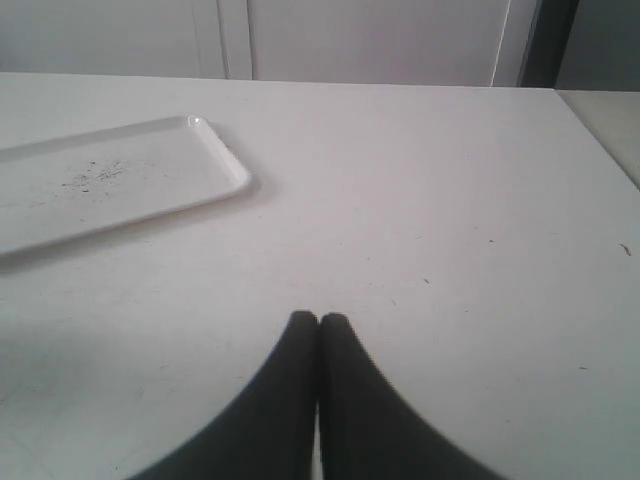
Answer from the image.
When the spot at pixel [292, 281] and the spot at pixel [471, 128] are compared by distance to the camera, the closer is the spot at pixel [292, 281].
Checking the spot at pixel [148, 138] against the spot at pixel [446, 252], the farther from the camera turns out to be the spot at pixel [148, 138].
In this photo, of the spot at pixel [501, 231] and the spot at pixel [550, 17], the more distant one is the spot at pixel [550, 17].
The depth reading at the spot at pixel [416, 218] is 0.436m.
